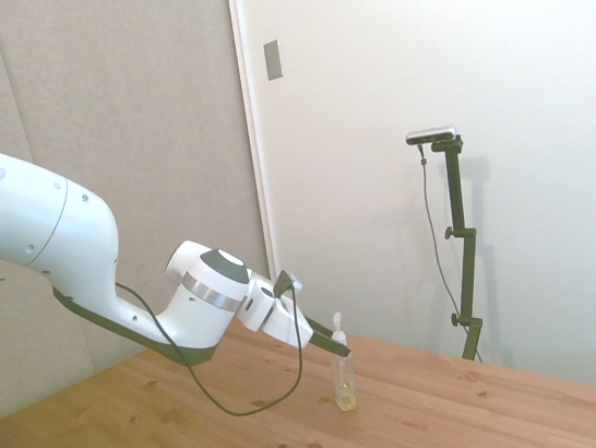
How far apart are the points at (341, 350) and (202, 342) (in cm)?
26.5
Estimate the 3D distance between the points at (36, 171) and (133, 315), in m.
0.22
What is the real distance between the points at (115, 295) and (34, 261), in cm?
10.7
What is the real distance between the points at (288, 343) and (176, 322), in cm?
18.1
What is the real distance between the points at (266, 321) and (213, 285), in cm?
12.1
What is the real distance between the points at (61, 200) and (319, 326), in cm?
51.1
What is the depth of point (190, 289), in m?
0.64
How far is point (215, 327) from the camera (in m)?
0.65
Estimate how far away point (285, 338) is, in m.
0.70
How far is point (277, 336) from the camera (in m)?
0.70
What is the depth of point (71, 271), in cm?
49.3
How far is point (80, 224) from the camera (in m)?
0.48
